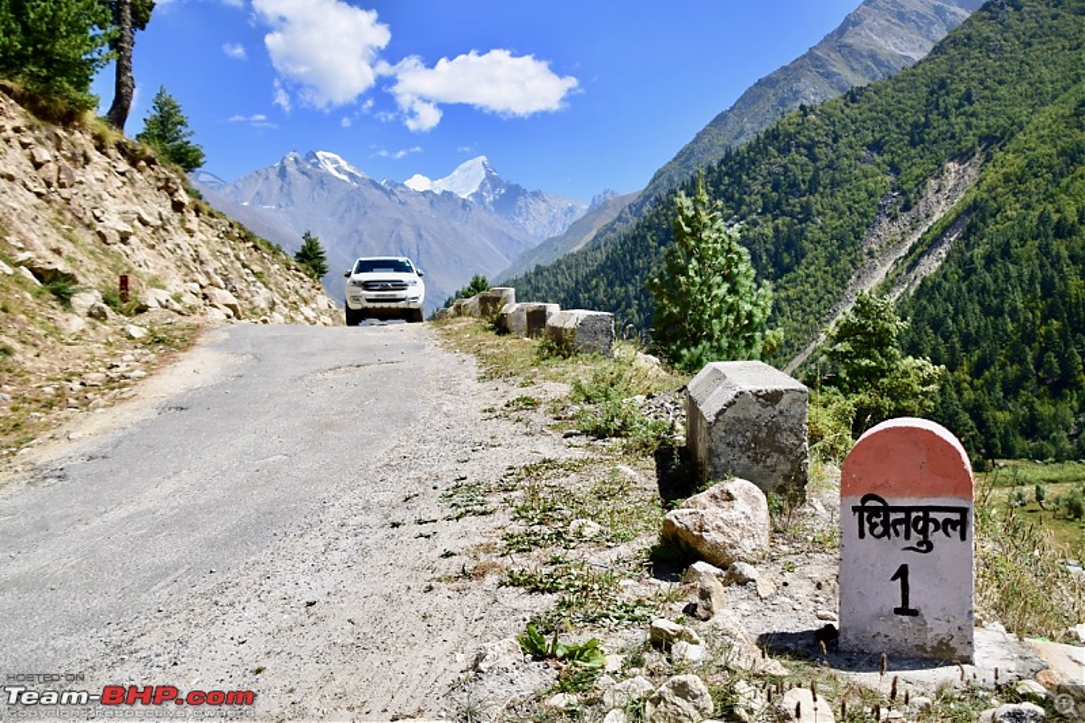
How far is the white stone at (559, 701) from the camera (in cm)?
291.4
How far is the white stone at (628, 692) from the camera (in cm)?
291.2
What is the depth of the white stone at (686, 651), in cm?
317.4
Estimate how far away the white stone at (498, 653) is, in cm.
331.6
